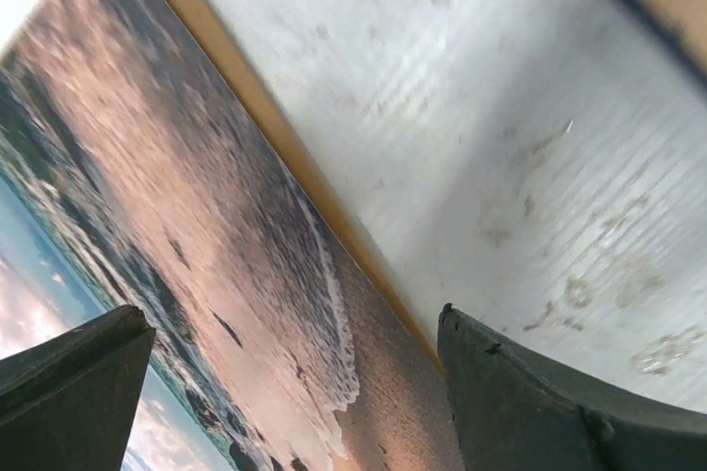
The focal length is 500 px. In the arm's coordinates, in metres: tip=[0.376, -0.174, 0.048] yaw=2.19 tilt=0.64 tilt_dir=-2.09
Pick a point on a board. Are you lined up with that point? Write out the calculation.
Board: at (105, 194)
Going straight down, the gripper lands at: (318, 284)
Gap right in the picture: about -0.088 m
Gap up in the picture: about 0.027 m
Picture right, in the arm's axes = (cos(yaw), sin(yaw)) = (cos(2.19), sin(2.19)) = (-0.580, 0.814)
Picture up, in the arm's axes = (-sin(yaw), cos(yaw)) = (-0.814, -0.580)
Move = gap right * picture right + gap up * picture up = -0.088 * (-0.580, 0.814) + 0.027 * (-0.814, -0.580) = (0.029, -0.087) m
Target = tip + move = (0.376, -0.174) + (0.029, -0.087) = (0.405, -0.261) m
Length of the move = sqrt(0.029^2 + (-0.087)^2) = 0.092 m
Lined up (within 0.02 m)? 0.092 >= 0.02, so no
